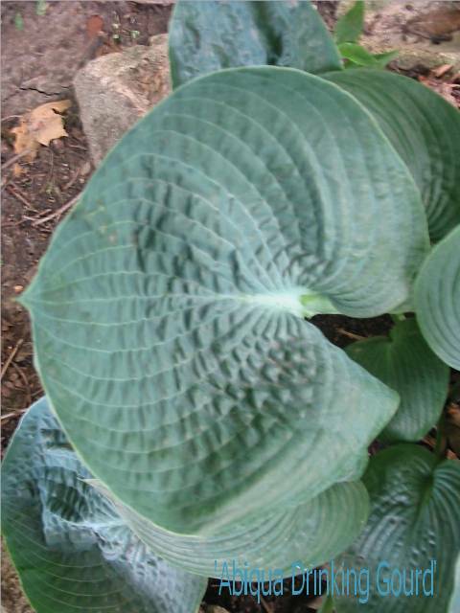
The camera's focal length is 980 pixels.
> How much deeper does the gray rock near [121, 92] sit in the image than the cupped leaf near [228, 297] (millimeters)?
around 209mm
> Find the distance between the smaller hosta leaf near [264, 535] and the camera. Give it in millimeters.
around 516mm
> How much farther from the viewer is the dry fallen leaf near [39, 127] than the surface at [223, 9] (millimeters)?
around 223mm
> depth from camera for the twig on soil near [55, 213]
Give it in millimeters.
around 734mm
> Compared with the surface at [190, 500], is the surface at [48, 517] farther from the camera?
yes
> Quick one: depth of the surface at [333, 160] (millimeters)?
around 474mm
